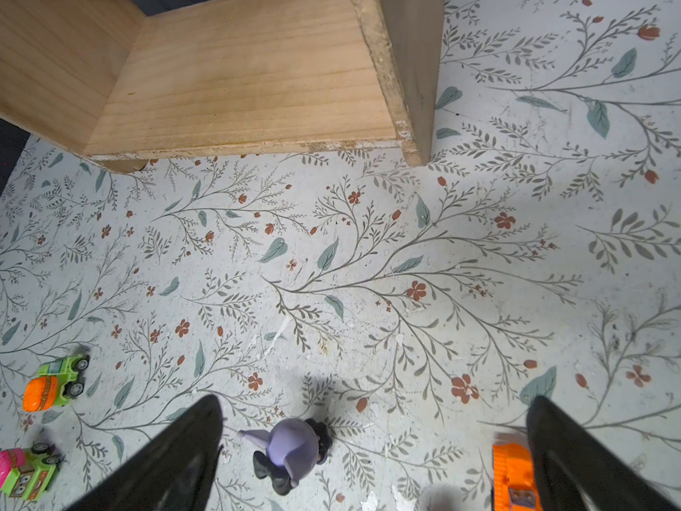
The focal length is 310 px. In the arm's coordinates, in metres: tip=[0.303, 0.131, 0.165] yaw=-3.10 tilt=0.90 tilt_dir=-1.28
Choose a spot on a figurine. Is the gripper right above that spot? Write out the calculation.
Figurine: at (297, 442)
Going straight down, the gripper lands at: (433, 389)
Gap right in the image ~ -0.085 m
Gap up in the image ~ -0.028 m
Image right, in the arm's axes = (cos(yaw), sin(yaw)) = (cos(-3.10), sin(-3.10)) = (-0.999, -0.042)
Image up, in the arm's axes = (-sin(yaw), cos(yaw)) = (0.042, -0.999)
Move = gap right * image right + gap up * image up = -0.085 * (-0.999, -0.042) + (-0.028) * (0.042, -0.999) = (0.084, 0.032) m
Target = tip + move = (0.303, 0.131) + (0.084, 0.032) = (0.387, 0.163) m
Distance to move = sqrt(0.084**2 + 0.032**2) = 0.090 m
Lined up (within 0.02 m)? 0.090 >= 0.02, so no
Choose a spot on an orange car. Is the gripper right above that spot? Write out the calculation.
Orange car: at (517, 499)
Going straight down, the gripper lands at: (433, 389)
Gap right in the image ~ 0.047 m
Gap up in the image ~ -0.051 m
Image right, in the arm's axes = (cos(yaw), sin(yaw)) = (cos(-3.10), sin(-3.10)) = (-0.999, -0.042)
Image up, in the arm's axes = (-sin(yaw), cos(yaw)) = (0.042, -0.999)
Move = gap right * image right + gap up * image up = 0.047 * (-0.999, -0.042) + (-0.051) * (0.042, -0.999) = (-0.049, 0.049) m
Target = tip + move = (0.303, 0.131) + (-0.049, 0.049) = (0.254, 0.180) m
Distance to move = sqrt((-0.049)**2 + 0.049**2) = 0.069 m
Lined up (within 0.02 m)? 0.069 >= 0.02, so no
